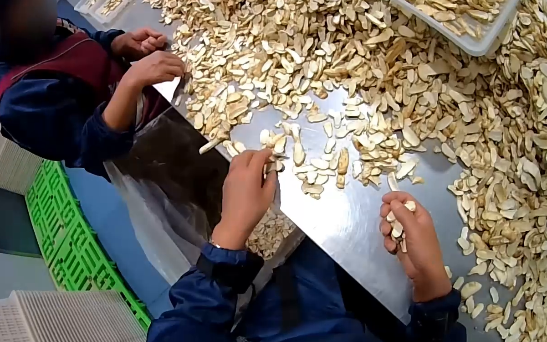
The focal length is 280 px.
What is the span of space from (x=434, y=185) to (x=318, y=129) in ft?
0.763

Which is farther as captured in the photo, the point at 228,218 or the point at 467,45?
the point at 228,218

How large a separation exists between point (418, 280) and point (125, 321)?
136.5cm

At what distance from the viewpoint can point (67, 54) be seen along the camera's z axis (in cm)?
49.3

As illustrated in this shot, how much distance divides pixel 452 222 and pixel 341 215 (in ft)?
0.641

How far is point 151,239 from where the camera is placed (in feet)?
2.234

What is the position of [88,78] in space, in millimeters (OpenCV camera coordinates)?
(-461, -232, 558)

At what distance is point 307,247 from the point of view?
552 mm

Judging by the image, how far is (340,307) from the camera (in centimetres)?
44.7

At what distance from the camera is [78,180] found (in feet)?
5.752

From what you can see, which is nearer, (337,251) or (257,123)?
(337,251)

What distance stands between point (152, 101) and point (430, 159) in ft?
2.286

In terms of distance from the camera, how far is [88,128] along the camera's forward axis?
0.516m

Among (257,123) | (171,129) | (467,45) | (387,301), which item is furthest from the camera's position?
(171,129)

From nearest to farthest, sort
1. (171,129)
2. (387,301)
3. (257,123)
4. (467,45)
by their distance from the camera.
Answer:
(467,45) < (387,301) < (257,123) < (171,129)

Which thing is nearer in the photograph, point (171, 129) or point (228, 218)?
point (228, 218)

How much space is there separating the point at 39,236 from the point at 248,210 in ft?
7.547

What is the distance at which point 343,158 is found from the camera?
46.2 centimetres

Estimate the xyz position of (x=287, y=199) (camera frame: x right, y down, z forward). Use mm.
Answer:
(24, 48, 471)

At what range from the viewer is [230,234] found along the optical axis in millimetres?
399

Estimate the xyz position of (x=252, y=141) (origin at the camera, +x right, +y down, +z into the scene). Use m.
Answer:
(-0.038, -0.054, 0.514)

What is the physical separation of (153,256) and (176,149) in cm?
33.5

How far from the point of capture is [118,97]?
522 millimetres
